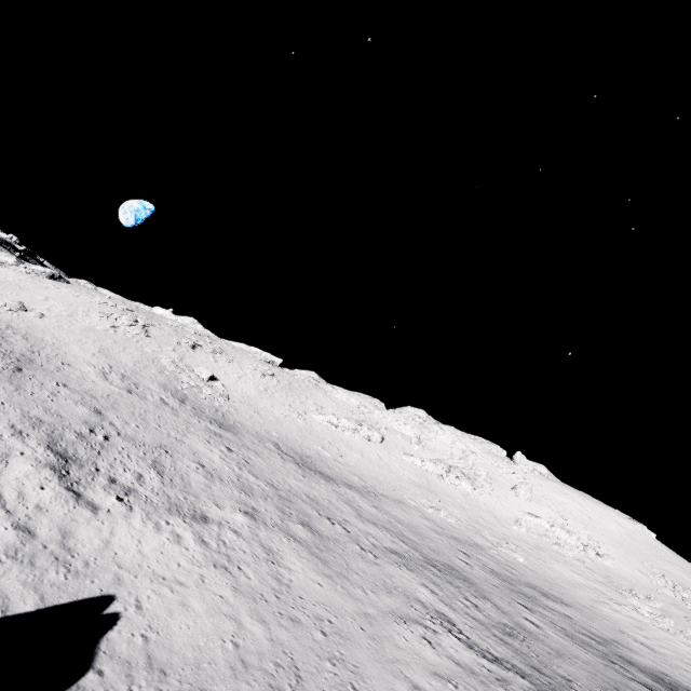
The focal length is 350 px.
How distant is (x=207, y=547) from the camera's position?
16219 mm

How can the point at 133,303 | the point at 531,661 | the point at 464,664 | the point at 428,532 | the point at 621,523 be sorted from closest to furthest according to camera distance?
the point at 464,664 → the point at 531,661 → the point at 428,532 → the point at 621,523 → the point at 133,303

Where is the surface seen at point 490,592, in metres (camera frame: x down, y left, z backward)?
(17.58, -10.35, -24.62)

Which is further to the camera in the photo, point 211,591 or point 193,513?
point 193,513

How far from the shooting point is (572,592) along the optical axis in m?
34.8

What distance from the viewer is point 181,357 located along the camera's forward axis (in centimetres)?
4916

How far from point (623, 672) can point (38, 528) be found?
3179 centimetres

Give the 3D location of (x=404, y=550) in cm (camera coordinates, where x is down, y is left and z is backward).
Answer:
(1505, -433, -2541)

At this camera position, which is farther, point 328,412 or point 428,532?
point 328,412

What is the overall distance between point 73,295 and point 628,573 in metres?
84.6

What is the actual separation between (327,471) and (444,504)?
17183mm

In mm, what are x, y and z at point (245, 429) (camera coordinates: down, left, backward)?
(9688, 11562, -40000)

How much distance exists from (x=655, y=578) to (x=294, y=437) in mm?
48331

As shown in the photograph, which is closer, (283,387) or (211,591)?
(211,591)

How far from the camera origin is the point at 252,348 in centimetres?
7419

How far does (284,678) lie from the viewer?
10.9m

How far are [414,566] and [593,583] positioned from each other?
1165 inches

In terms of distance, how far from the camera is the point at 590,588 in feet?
120

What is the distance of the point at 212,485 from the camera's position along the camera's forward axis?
876 inches

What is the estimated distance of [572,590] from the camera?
35312 millimetres

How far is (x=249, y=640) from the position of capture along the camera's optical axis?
1199 cm

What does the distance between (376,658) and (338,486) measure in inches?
884

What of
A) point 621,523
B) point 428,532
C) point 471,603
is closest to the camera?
point 471,603
